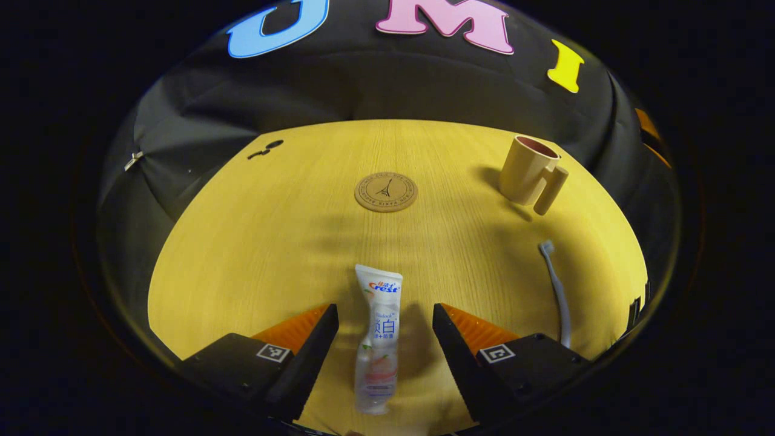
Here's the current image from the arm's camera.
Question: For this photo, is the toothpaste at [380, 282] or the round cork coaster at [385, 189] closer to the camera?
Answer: The toothpaste

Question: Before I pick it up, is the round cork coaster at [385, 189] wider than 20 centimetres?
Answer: No

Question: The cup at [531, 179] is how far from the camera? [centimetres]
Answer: Approx. 22 centimetres

